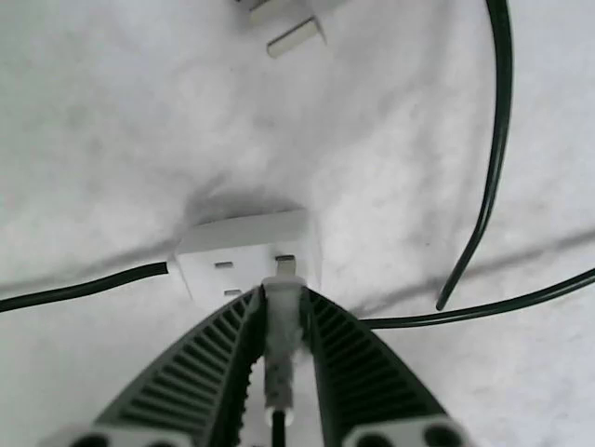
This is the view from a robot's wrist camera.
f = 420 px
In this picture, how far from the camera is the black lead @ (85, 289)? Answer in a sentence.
The camera is 17.5 cm from the black lead @ (85, 289).
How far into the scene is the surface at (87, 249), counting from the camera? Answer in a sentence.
The surface at (87, 249) sits about 17.8 cm away.
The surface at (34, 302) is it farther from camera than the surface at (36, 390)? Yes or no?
No
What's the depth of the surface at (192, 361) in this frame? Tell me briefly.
9.2 cm.
